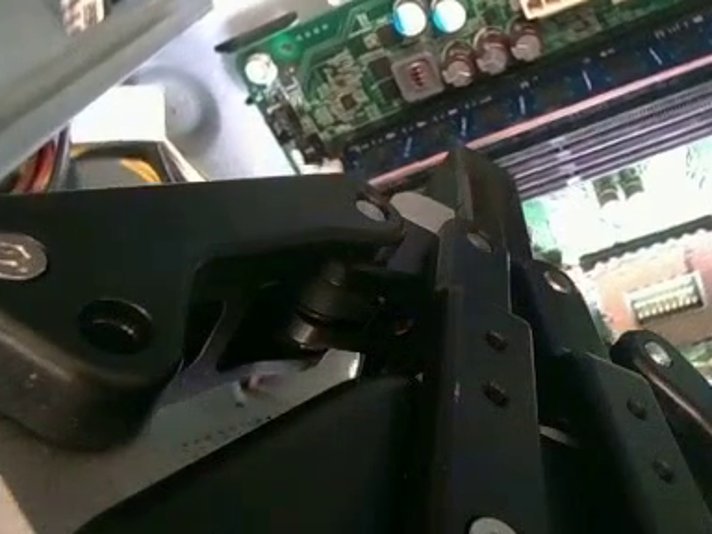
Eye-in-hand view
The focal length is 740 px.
depth from camera for pixel (x=436, y=45)
A. 0.26 m
B. 0.18 m
Answer: B
Distance of pixel (x=101, y=432) relative to pixel (x=436, y=45)?
A. 0.05 m
B. 0.14 m
C. 0.08 m
Answer: B
What's the distance from my viewpoint to pixel (x=618, y=317)?
A. 0.37 m
B. 1.01 m
C. 0.22 m
D. 0.61 m
Answer: C
